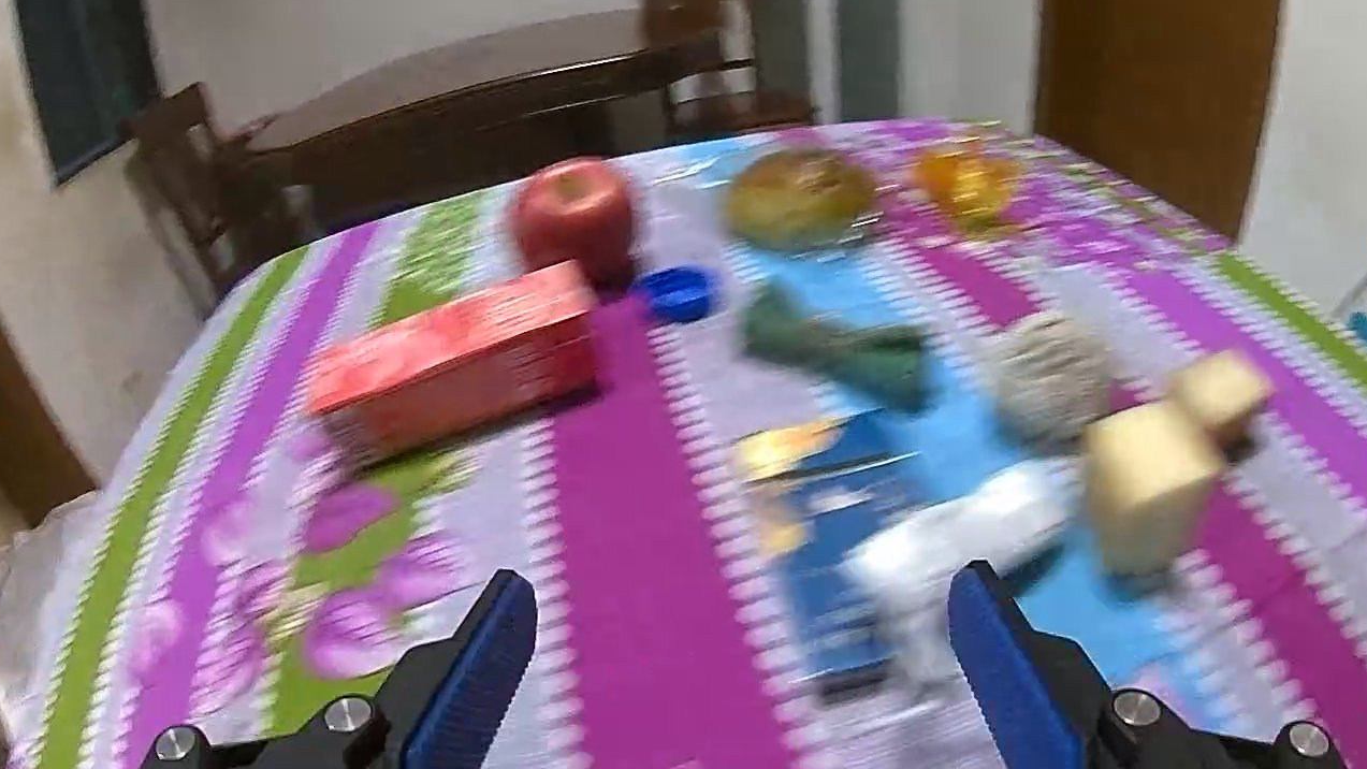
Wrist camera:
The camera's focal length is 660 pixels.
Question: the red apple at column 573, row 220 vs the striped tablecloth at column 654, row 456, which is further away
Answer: My answer is the red apple.

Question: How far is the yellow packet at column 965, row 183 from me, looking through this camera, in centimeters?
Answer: Close to 39.9 centimeters.

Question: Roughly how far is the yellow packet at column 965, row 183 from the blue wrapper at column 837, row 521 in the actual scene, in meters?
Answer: The distance is about 0.287 meters.

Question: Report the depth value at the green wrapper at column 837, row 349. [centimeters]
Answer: I'd say 28.2 centimeters.

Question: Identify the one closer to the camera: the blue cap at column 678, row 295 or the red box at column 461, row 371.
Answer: The red box, it seems.

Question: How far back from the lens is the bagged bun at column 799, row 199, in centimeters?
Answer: Around 38.4 centimeters.

